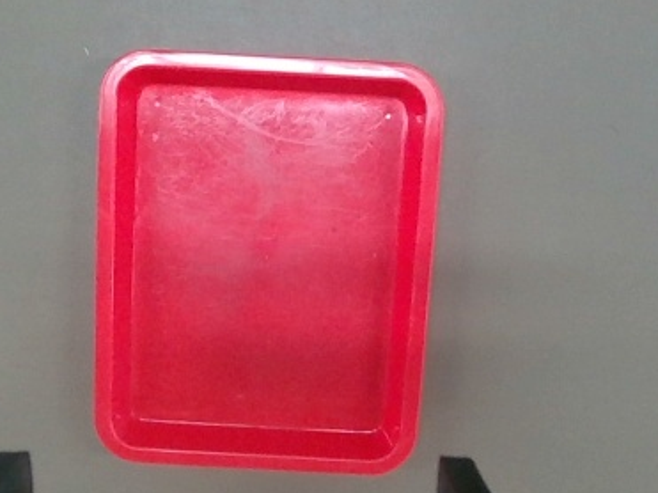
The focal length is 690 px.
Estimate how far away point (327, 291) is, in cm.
57.4
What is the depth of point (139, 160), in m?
0.561
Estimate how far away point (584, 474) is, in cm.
59.4
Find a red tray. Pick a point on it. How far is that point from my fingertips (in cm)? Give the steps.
Where the fingertips would meet: pixel (242, 472), depth ≈ 16.4 cm
Red tray: pixel (114, 258), depth ≈ 54.5 cm
Ahead = object depth - fingertip depth = 54.5 - 16.4 = 38.1 cm
Right of the fingertips ≈ -12.7 cm
Down from the fingertips ≈ -3.2 cm
Total distance = √(ahead² + right² + down²) = √(38.1² + (-12.7)² + (-3.2)²) = 40.3 cm
